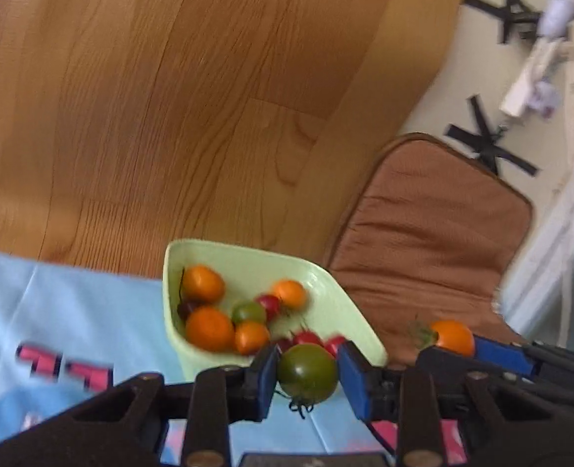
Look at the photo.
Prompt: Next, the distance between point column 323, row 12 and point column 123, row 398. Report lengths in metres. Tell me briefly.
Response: The distance from point column 323, row 12 to point column 123, row 398 is 0.340 metres.

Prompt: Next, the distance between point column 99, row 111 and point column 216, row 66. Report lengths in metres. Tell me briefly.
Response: The distance from point column 99, row 111 to point column 216, row 66 is 0.118 metres.

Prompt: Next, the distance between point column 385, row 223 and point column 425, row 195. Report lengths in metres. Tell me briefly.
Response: The distance from point column 385, row 223 to point column 425, row 195 is 0.064 metres.

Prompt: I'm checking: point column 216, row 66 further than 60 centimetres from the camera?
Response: No.

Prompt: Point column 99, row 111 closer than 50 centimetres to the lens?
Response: Yes.

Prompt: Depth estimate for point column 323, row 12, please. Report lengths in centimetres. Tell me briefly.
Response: The estimated depth of point column 323, row 12 from the camera is 30.1 centimetres.

